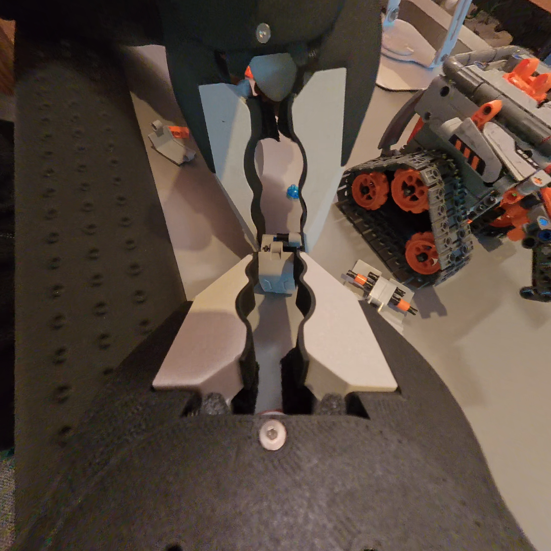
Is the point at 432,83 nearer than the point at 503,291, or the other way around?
the point at 432,83

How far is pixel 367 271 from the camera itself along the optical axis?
0.676 feet

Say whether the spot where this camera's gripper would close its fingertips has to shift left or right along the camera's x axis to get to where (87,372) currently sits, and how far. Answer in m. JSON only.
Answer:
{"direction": "left", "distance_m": 0.110}

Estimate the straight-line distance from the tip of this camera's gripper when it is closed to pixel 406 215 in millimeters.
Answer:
145

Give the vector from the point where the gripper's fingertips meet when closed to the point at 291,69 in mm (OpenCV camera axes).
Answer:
(8, -91, -34)

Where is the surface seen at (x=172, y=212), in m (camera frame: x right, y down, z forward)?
(-0.093, -0.057, 0.210)

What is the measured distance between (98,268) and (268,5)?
17.1 cm

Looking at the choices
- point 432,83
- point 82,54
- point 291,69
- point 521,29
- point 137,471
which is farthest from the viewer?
point 521,29

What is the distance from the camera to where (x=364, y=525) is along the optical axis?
0.038 m

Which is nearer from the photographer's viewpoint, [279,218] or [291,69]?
[291,69]

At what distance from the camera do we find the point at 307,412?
15.8 centimetres

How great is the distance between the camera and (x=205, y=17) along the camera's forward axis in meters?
0.094

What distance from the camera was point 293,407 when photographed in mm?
158

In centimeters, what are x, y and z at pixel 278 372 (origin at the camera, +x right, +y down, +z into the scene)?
(0.2, 6.9, 16.6)

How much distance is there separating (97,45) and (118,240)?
26.6 cm

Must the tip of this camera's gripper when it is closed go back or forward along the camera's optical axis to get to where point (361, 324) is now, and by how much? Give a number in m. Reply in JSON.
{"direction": "back", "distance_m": 0.070}

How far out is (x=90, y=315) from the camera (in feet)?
0.483

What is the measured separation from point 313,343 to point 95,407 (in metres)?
0.061

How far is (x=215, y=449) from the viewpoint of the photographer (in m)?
0.047

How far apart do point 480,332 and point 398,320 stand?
0.076 meters

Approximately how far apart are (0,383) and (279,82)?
315 mm

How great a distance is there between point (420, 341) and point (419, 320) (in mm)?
19

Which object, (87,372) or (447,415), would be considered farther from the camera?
(87,372)

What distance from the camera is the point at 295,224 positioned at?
22.2 cm

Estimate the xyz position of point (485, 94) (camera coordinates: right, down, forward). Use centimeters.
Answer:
(12.5, -10.7, 13.7)

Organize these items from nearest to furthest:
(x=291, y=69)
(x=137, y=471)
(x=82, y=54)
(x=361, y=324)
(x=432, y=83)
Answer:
(x=137, y=471) < (x=361, y=324) < (x=291, y=69) < (x=432, y=83) < (x=82, y=54)

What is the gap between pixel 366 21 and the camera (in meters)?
0.091
